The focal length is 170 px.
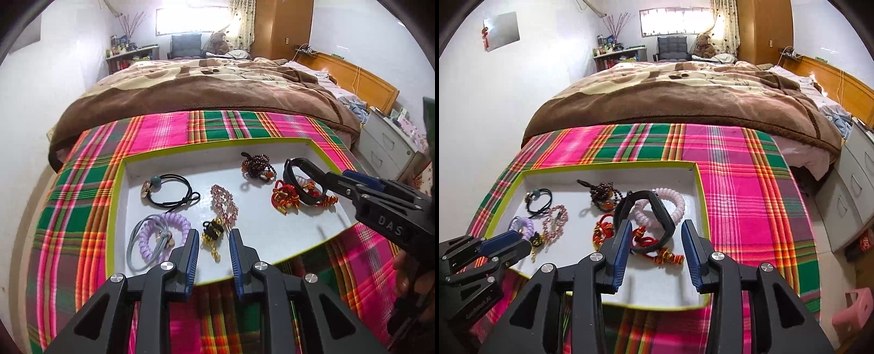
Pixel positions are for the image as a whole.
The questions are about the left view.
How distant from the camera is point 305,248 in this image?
0.148m

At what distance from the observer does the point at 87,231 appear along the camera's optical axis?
0.479 ft

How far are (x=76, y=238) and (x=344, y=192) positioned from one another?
0.286 m

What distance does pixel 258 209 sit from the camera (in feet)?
0.582

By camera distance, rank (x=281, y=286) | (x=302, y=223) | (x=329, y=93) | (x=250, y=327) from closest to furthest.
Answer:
(x=281, y=286), (x=250, y=327), (x=302, y=223), (x=329, y=93)

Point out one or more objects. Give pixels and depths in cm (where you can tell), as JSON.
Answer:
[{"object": "purple coil tie", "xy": [143, 240]}, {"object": "brown blanket", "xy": [204, 87], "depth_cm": 60.9}, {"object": "pink beaded clip", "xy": [226, 202], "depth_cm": 17.7}, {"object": "green bead", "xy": [156, 182], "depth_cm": 18.6}, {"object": "black band bracelet", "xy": [296, 185]}, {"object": "dark bead bracelet", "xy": [256, 166]}]

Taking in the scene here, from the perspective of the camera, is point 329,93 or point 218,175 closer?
point 218,175

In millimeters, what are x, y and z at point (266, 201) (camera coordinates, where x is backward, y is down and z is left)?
(-184, 13, -58)

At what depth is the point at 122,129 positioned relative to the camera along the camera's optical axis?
0.280m

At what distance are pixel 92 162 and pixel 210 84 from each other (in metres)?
0.634

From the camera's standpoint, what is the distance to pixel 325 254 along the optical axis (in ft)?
0.473

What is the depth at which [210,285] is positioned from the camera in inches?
5.00

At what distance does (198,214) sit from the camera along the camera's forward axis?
0.170m

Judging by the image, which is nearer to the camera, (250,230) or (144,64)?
(250,230)

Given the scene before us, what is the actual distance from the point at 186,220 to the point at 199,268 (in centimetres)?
4.8

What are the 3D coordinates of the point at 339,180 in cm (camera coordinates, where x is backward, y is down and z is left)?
(-13.0, -1.0, -12.0)

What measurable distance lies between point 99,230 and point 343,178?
0.258m

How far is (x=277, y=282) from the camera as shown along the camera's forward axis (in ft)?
0.210
